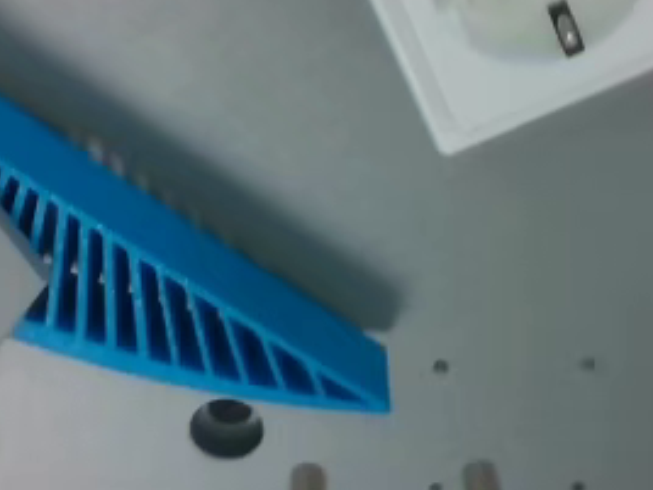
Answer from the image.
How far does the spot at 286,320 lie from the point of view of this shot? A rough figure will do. 324 mm
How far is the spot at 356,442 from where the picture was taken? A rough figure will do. 367 mm
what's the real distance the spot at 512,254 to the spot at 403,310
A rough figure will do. 29 mm
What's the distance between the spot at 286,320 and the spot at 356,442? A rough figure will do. 56 mm
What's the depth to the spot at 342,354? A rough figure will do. 329 mm
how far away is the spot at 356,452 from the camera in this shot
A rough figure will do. 368 mm
